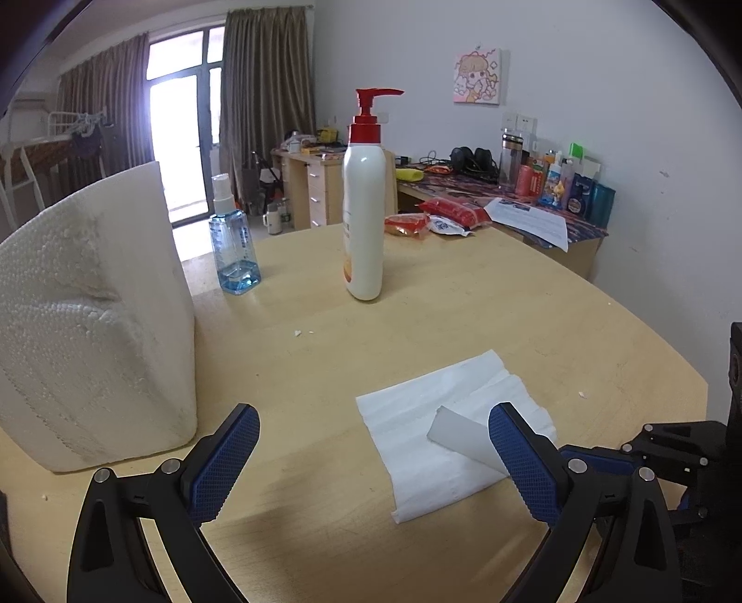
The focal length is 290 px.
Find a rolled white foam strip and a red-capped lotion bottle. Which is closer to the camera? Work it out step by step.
Rolled white foam strip: at (464, 439), depth ~ 15.2 cm
Red-capped lotion bottle: at (364, 223), depth ~ 23.0 cm
Comparison: 15.2 < 23.0
Closer to the camera: rolled white foam strip
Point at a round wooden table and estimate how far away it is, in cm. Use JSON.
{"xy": [510, 302], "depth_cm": 28.6}
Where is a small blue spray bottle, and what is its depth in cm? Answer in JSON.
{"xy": [234, 251], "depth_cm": 26.3}
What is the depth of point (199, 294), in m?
0.282
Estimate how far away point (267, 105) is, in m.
2.375
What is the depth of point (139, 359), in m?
0.101
